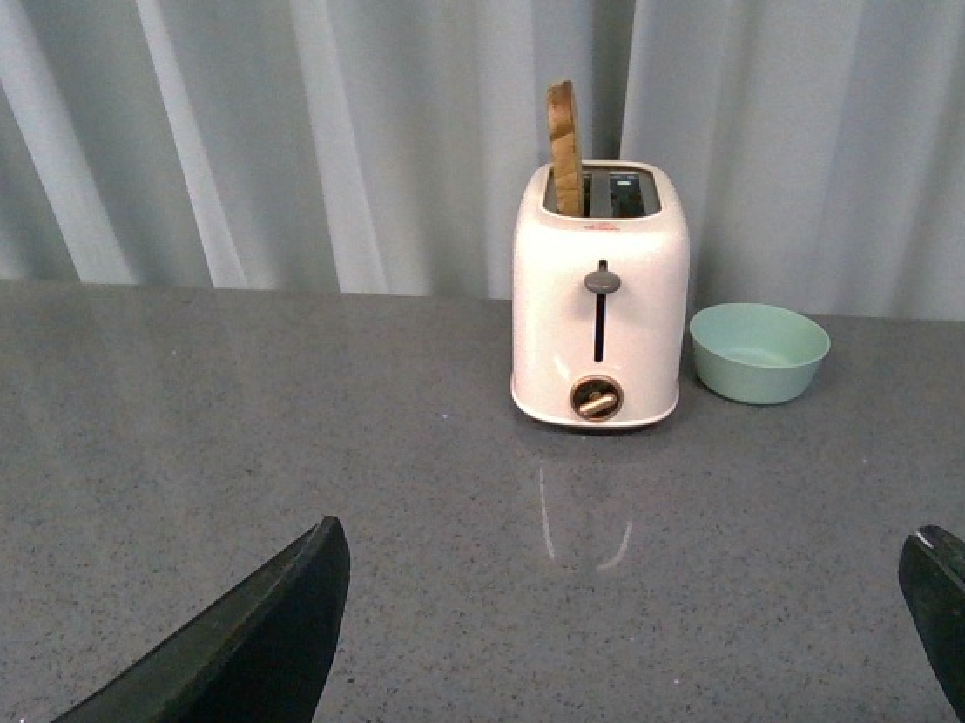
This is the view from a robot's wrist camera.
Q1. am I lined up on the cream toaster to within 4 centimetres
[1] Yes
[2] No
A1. 2

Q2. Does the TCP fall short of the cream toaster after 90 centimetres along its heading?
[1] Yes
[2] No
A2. 2

